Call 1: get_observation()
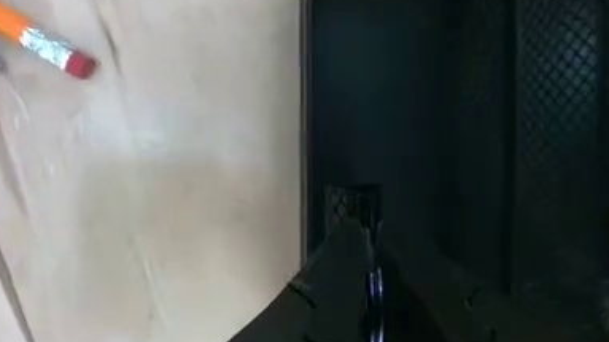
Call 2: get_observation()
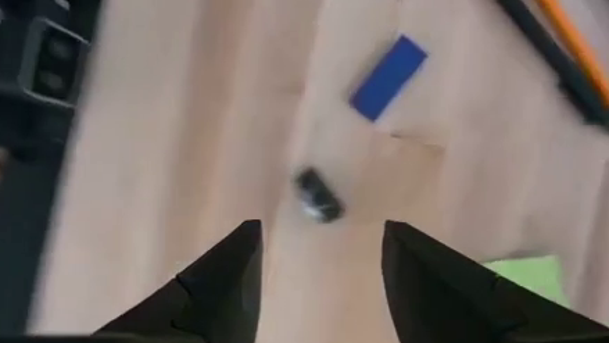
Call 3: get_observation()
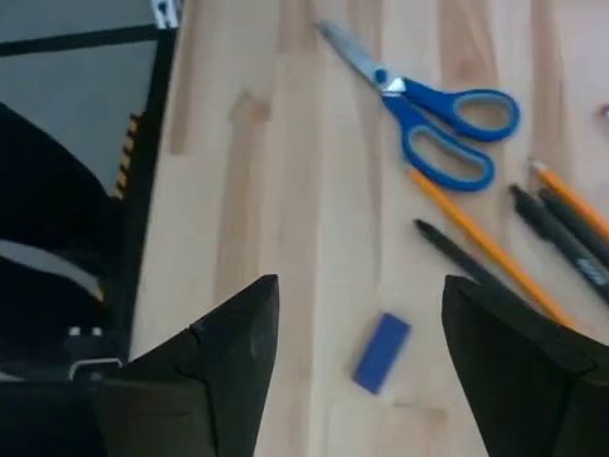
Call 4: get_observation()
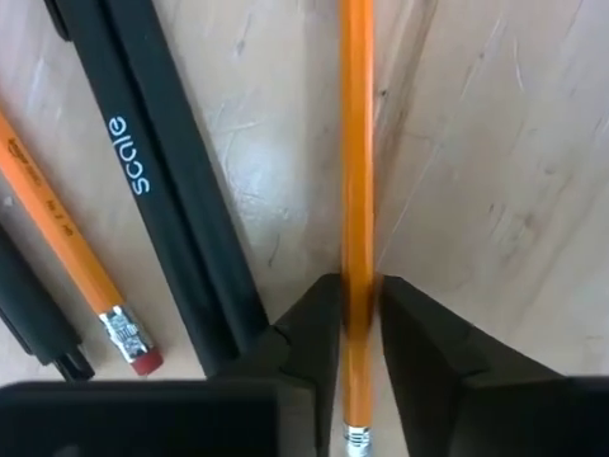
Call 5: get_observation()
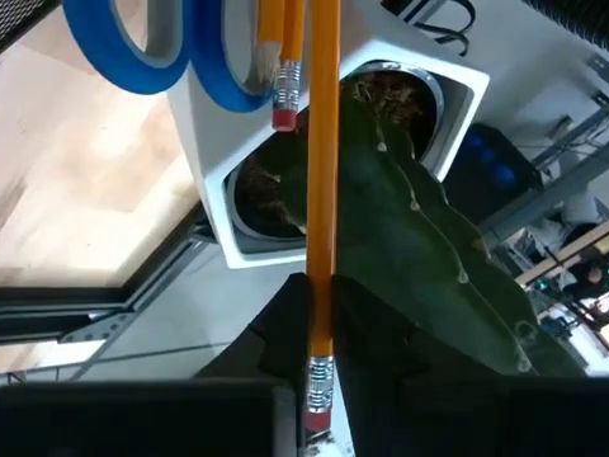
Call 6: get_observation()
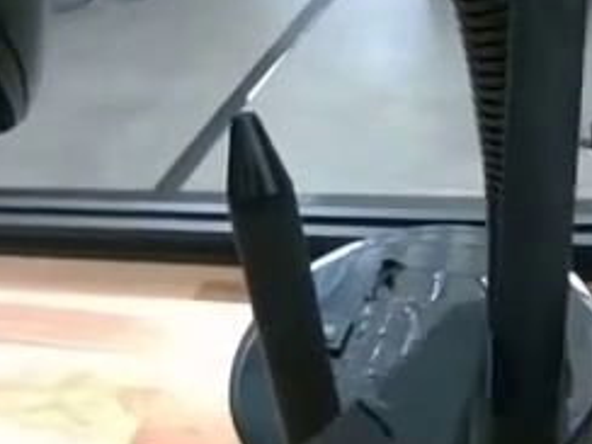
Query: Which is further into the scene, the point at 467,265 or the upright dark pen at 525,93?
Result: The point at 467,265.
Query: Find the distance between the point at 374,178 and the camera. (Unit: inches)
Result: 73.6 in.
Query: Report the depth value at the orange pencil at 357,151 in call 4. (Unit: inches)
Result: 3.8 in.
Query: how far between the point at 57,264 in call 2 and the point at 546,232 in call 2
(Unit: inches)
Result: 11.6 in.
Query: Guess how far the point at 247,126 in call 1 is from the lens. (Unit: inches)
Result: 6.3 in.
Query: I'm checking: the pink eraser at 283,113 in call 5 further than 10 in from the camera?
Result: Nope.
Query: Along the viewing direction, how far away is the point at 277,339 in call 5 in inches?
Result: 2.8 in.
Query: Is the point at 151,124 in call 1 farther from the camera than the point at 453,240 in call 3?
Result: Nope.
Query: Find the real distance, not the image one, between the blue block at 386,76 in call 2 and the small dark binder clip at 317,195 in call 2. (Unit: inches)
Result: 3.1 in.
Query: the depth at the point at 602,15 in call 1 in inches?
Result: 6.4 in.
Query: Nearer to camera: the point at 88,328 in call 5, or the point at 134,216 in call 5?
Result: The point at 134,216 in call 5.
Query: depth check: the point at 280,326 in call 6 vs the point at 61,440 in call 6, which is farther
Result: The point at 61,440 in call 6.
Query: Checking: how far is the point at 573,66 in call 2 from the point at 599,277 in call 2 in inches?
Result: 4.7 in.
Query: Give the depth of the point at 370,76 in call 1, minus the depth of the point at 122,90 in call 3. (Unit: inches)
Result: -8.6 in.
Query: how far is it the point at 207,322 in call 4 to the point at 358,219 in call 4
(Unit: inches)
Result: 1.7 in.
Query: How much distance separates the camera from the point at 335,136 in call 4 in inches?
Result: 3.9 in.
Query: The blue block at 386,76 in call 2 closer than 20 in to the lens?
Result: Yep.
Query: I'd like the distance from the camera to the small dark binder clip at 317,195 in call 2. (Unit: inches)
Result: 10.5 in.
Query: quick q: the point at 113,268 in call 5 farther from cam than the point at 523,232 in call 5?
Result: Nope.
